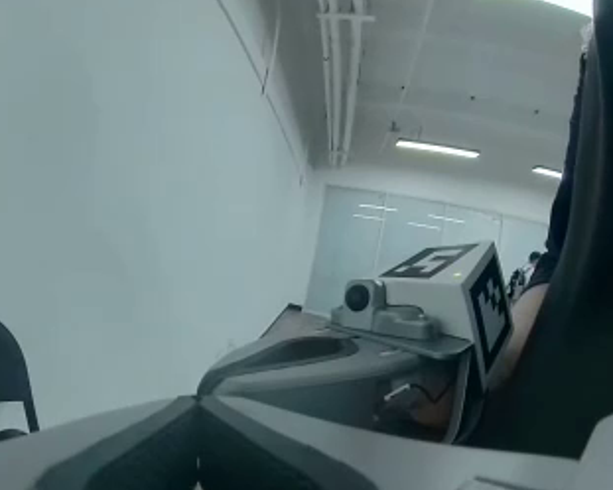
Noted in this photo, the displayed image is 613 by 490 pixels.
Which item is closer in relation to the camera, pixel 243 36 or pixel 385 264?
pixel 243 36

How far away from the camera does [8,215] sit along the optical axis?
0.37 metres

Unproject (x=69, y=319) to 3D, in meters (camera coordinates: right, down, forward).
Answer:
(-0.572, 0.194, 0.565)

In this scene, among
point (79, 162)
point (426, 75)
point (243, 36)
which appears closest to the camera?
point (79, 162)

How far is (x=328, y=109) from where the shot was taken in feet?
10.22

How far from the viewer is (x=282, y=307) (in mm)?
4444

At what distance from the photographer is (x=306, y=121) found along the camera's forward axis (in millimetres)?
3407

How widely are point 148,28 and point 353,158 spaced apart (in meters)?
4.80

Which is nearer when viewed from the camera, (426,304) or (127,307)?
(426,304)

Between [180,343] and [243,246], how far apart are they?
85.9 centimetres

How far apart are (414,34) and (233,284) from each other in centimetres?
328.0

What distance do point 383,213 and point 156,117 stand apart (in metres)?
4.72

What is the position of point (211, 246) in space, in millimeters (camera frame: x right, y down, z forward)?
(-460, 8, 1424)

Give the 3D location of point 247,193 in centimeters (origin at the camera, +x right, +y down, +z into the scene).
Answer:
(-35.7, -32.5, 184.2)

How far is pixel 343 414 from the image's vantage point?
0.408 feet

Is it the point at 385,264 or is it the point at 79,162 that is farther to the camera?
the point at 385,264

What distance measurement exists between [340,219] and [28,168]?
4987 millimetres

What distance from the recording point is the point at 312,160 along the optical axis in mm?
4747

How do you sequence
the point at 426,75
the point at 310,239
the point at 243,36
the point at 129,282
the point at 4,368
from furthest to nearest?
the point at 310,239 → the point at 426,75 → the point at 243,36 → the point at 129,282 → the point at 4,368

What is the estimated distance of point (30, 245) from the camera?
1.417 ft

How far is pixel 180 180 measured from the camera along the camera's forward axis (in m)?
1.02

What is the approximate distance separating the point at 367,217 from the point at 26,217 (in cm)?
508.0

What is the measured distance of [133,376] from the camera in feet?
2.94
